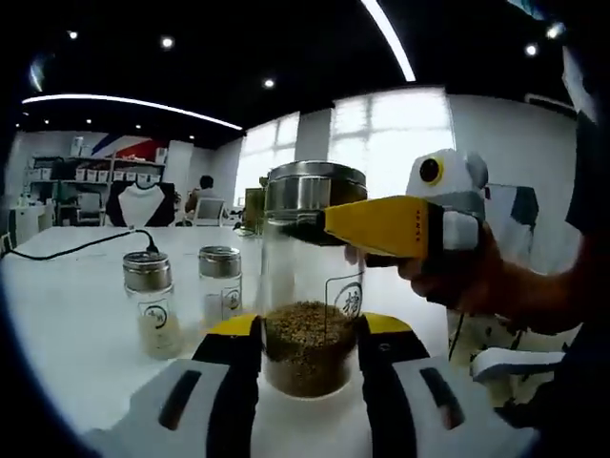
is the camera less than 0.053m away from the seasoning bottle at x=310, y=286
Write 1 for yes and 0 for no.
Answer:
0
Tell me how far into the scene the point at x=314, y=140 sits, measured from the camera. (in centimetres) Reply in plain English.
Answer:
The camera is separated from the point at x=314, y=140 by 287.1cm.
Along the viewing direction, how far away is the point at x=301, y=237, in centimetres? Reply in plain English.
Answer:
The camera sees the point at x=301, y=237 at a depth of 8.4cm.
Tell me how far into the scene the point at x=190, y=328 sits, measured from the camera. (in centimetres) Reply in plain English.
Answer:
From the lens, the point at x=190, y=328 is about 16.7cm away.
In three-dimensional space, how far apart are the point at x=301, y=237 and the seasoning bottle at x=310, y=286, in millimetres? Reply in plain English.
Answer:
The distance of the point at x=301, y=237 from the seasoning bottle at x=310, y=286 is about 22mm.
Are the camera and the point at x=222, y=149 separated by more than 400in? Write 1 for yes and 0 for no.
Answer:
0
